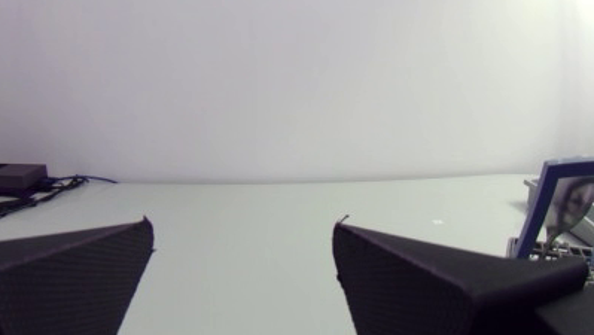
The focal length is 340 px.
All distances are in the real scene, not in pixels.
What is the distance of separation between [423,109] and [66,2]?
960 mm

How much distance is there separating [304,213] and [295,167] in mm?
202

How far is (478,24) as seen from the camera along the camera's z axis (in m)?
0.792

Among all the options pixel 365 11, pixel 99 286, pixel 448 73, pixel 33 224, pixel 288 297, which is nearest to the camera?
pixel 99 286

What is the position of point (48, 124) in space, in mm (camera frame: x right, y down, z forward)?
(-638, -102, 695)

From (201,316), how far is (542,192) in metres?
0.343

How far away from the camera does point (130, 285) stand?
0.083 metres

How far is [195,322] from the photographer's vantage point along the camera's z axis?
328 mm

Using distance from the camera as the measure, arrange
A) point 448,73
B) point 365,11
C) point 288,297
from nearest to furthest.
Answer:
1. point 288,297
2. point 365,11
3. point 448,73

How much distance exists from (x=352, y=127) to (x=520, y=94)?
0.582 m

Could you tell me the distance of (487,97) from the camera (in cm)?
85.3

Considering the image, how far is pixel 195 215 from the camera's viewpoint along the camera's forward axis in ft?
2.006

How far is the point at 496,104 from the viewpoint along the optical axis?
86.4 centimetres

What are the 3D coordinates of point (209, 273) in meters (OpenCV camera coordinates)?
(-0.114, 0.143, 0.427)

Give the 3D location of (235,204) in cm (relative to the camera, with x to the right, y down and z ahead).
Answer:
(-12.2, 7.6, 67.2)

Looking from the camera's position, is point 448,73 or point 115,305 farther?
point 448,73

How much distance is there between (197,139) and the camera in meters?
0.766

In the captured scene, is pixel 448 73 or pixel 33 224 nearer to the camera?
pixel 33 224

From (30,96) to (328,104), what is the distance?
30.62 inches

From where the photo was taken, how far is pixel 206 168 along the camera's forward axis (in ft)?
2.585

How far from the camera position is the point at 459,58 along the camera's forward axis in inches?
31.91

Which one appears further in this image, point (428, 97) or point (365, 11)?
point (428, 97)

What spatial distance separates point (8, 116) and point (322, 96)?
855 mm
